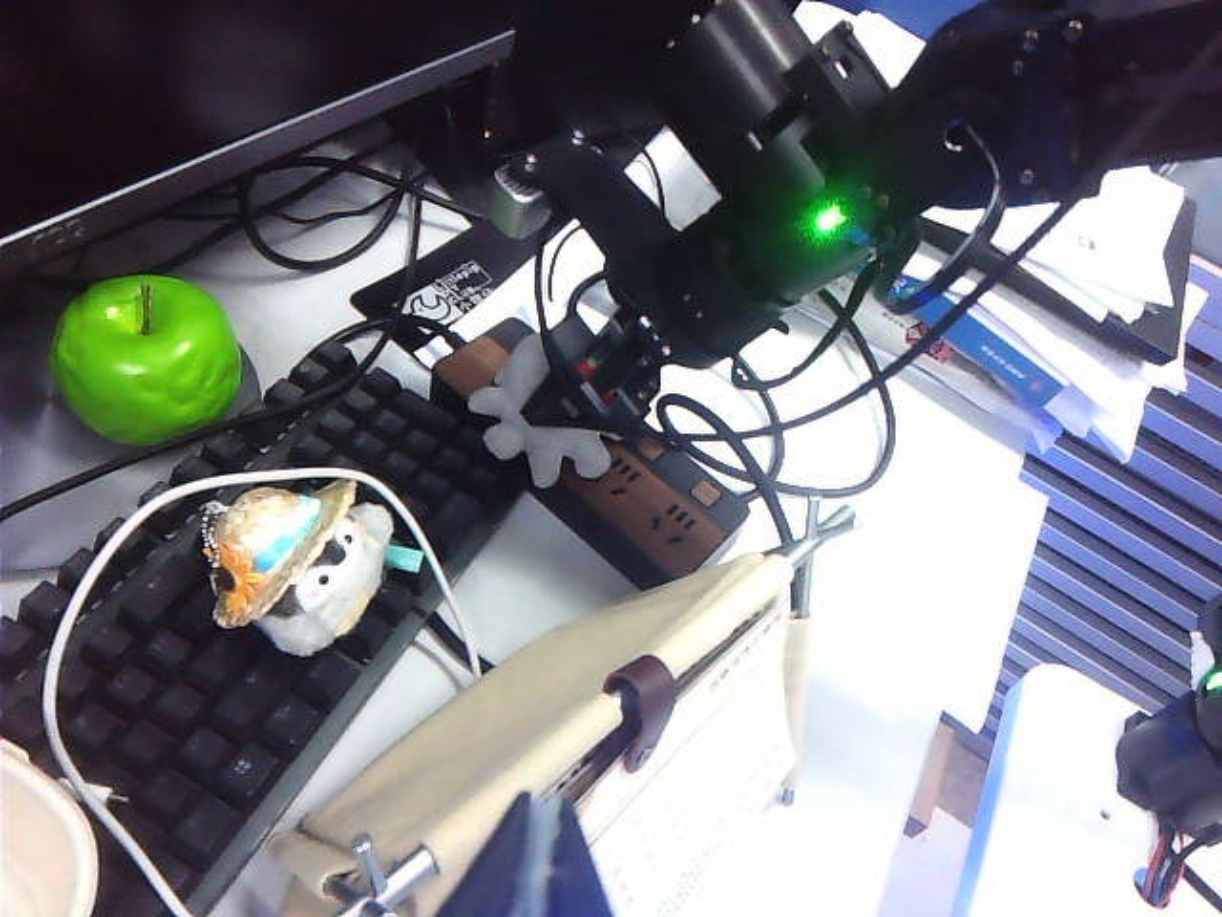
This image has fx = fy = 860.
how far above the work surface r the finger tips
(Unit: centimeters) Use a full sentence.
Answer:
To bring its tips level with the work surface, the hand must descend 30.5cm.
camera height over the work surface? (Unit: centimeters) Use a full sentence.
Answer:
The camera is 40.2cm above the work surface.
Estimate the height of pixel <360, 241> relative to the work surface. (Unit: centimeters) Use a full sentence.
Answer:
Measured up from the work surface, pixel <360, 241> is at 0.0cm.
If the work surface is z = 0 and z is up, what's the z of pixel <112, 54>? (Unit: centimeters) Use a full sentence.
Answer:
Pixel <112, 54> is 20.2cm above the work surface.
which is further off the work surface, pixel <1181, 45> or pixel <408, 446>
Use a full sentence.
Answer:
The one that's higher is pixel <1181, 45>.
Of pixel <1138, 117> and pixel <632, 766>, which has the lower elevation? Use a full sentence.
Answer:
The one that's lower is pixel <632, 766>.
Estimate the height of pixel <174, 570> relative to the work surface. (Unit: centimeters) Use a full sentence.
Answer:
Measured up from the work surface, pixel <174, 570> is at 4.5cm.
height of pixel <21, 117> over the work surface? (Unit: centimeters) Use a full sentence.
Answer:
Measured up from the work surface, pixel <21, 117> is at 19.1cm.
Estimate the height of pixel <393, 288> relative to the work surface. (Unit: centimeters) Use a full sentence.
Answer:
Pixel <393, 288> is 0.0cm above the work surface.
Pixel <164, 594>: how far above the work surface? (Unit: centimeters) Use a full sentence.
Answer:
Relative to the work surface, the height of pixel <164, 594> is 4.5cm.
